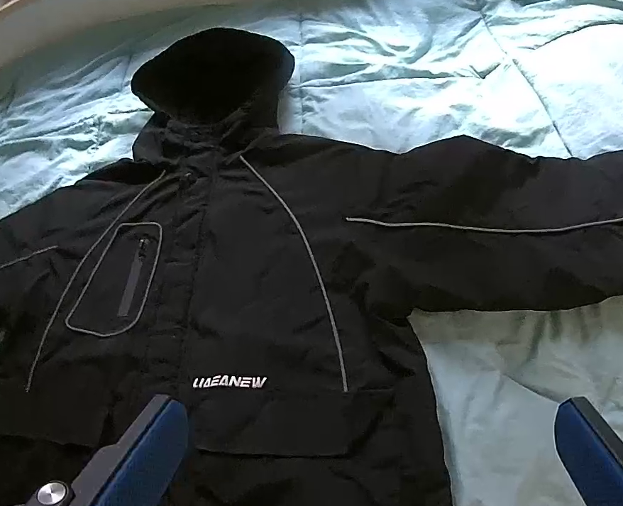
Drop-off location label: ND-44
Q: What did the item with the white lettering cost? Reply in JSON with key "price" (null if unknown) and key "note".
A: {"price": null, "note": "The photo can't show what it cost."}
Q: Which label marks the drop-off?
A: ND-44
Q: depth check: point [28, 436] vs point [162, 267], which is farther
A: point [162, 267]
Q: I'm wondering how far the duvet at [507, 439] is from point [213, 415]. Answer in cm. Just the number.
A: 28.3
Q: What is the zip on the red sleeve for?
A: No red sleeve; the sleeves are black.
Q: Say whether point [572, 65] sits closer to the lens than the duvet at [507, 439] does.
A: No
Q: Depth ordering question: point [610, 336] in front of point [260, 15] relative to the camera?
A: Yes
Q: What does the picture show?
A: A black hooded jacket with pale piping lies spread out on light blue-green bedding, with the blue-padded gripper fingers at the bottom edge.
